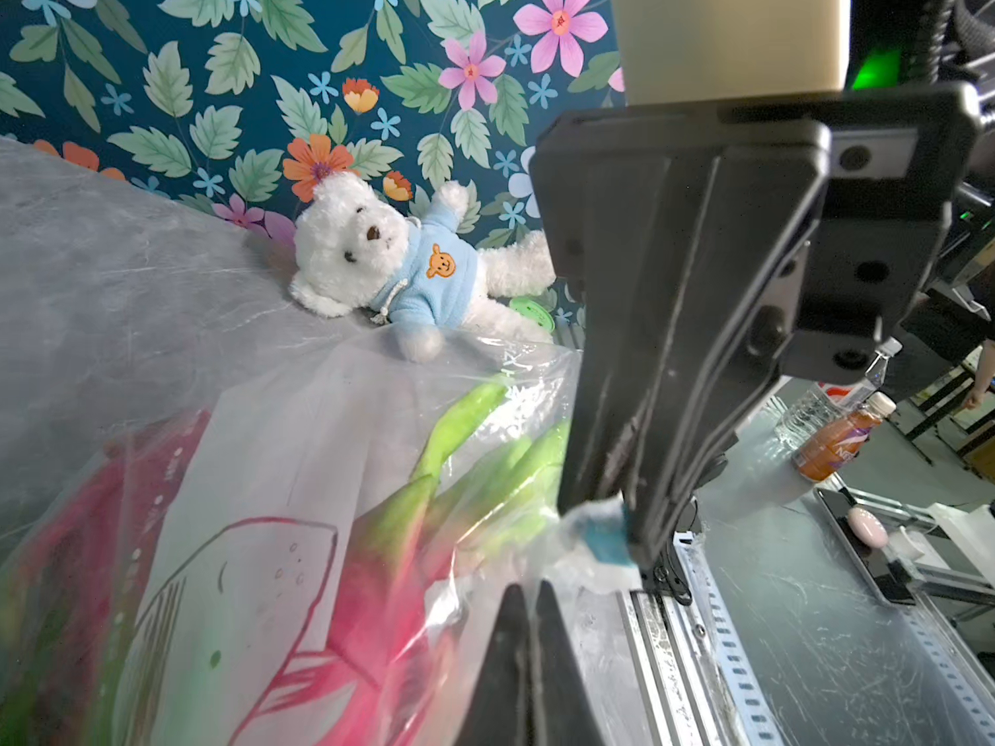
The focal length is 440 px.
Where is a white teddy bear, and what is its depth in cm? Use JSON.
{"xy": [379, 261], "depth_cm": 46.2}
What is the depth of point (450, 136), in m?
0.563
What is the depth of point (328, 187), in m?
0.476
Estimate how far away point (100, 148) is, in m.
0.513
